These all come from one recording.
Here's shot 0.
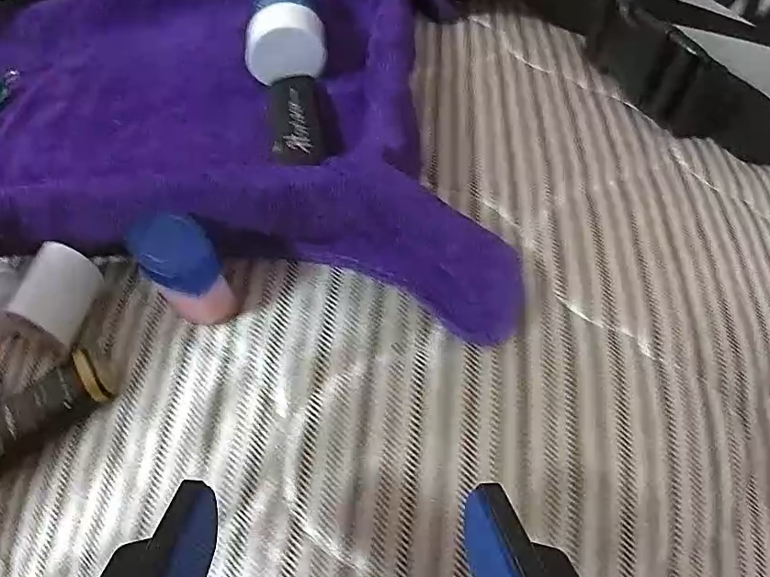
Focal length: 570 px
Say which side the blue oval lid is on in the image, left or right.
Left.
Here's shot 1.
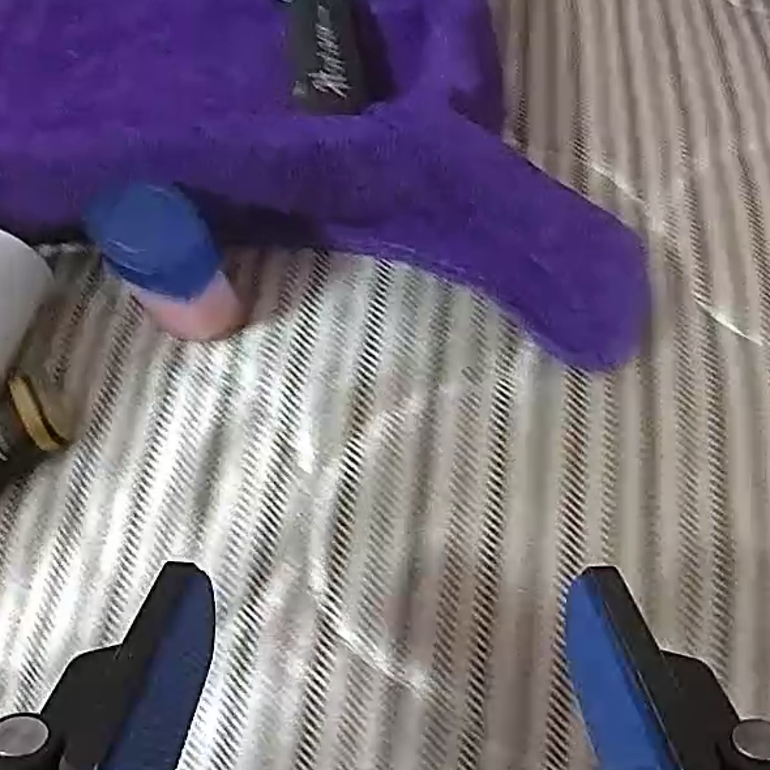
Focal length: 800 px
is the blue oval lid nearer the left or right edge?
Left.
